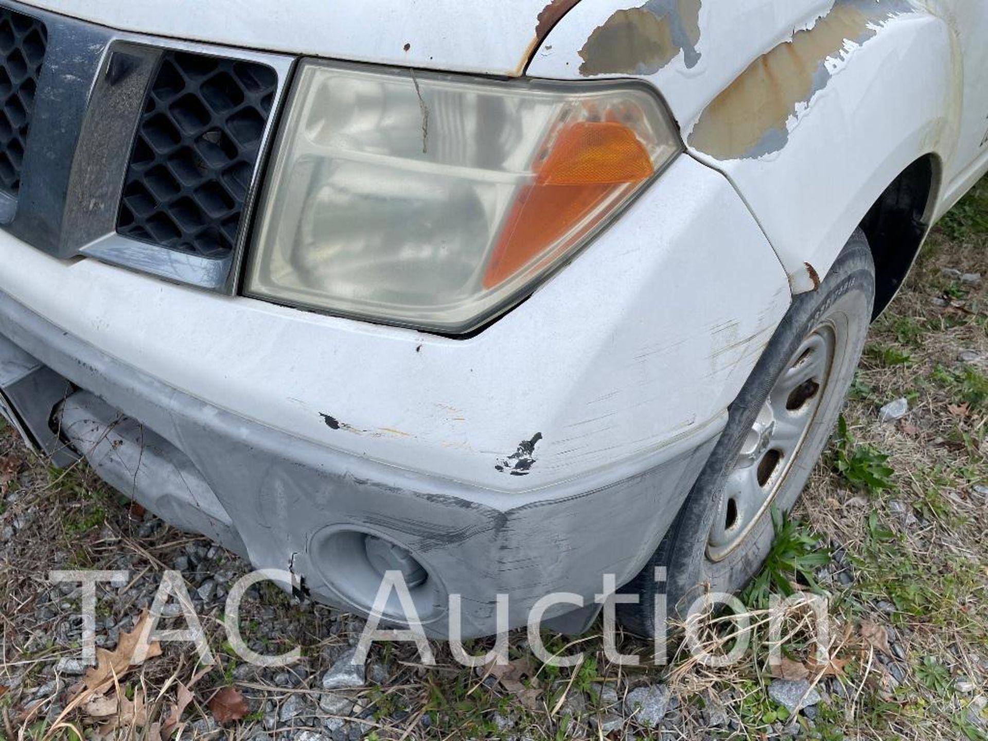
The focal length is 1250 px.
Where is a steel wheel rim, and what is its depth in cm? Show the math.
Position in the image: (774, 442)
Opposite edges: (715, 560), (831, 325)
Apparent size = sqrt((831 - 715)^2 + (560 - 325)^2) = 262 px
True size ≈ 38.9 cm
Depth = focal length * true size / apparent size = 1250 * 38.9 / 262 = 185.6 cm
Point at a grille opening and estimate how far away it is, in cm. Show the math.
Position in the image: (196, 152)
Opposite edges: (168, 247), (225, 59)
Apparent size = sqrt((225 - 168)^2 + (247 - 59)^2) = 196 px
True size ≈ 22.1 cm
Depth = focal length * true size / apparent size = 1250 * 22.1 / 196 = 140.9 cm
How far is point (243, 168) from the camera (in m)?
1.38
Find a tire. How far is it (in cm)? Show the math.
Position in the image: (757, 440)
Opposite edges: (653, 635), (869, 250)
Apparent size = sqrt((869 - 653)^2 + (635 - 250)^2) = 441 px
True size ≈ 63.3 cm
Depth = focal length * true size / apparent size = 1250 * 63.3 / 441 = 179.4 cm
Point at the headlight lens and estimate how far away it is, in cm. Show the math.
Position in the image: (444, 190)
Opposite edges: (258, 231), (676, 136)
Apparent size = sqrt((676 - 258)^2 + (231 - 136)^2) = 429 px
True size ≈ 44.9 cm
Depth = focal length * true size / apparent size = 1250 * 44.9 / 429 = 130.8 cm
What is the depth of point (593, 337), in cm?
128.0
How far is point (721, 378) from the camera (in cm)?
140.1
